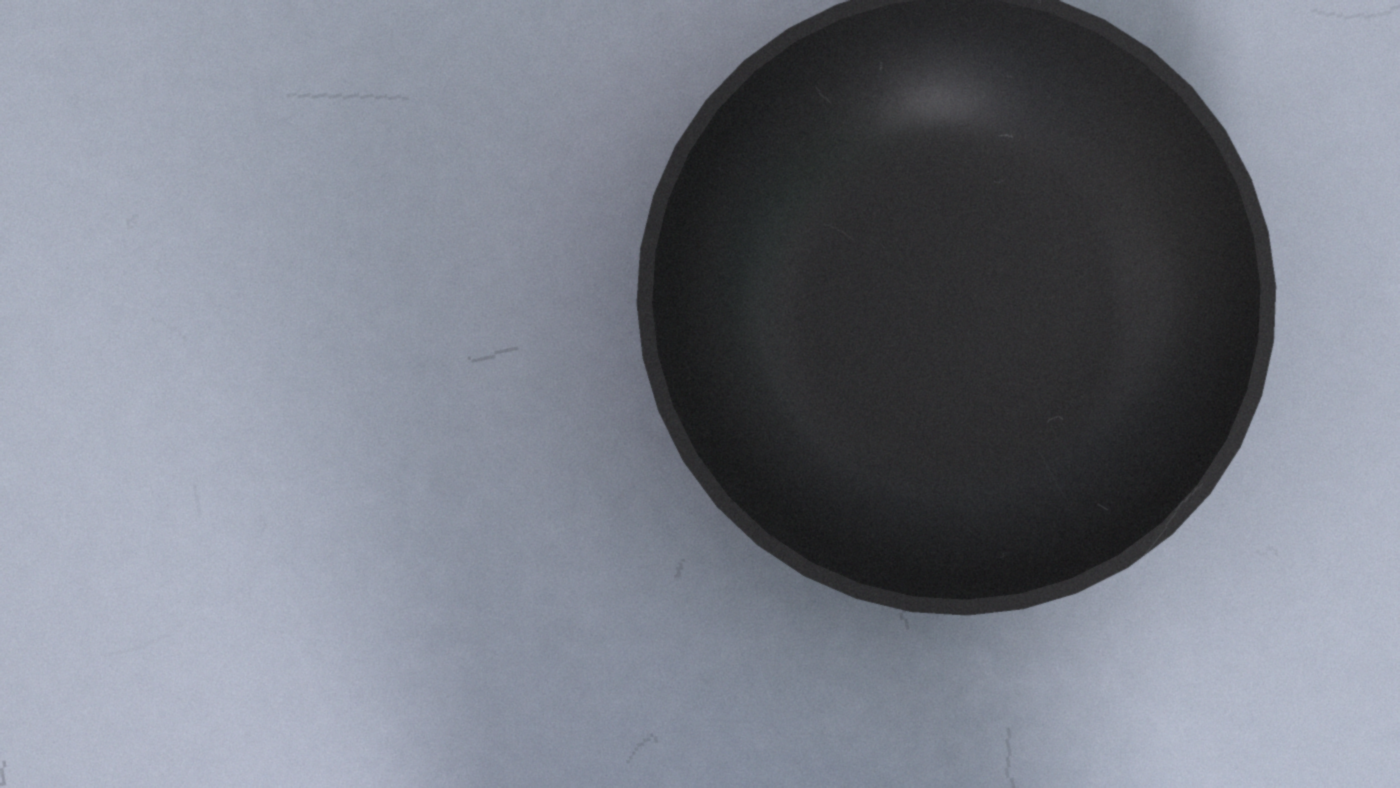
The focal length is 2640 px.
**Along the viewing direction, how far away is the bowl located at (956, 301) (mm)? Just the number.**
529

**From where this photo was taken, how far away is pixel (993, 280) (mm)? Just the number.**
529

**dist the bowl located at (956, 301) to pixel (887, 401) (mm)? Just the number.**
24

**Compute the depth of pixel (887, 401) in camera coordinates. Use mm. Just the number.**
527

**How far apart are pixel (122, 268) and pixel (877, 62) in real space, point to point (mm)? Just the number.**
158

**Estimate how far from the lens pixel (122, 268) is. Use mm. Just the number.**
536

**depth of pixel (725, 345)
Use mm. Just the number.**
521

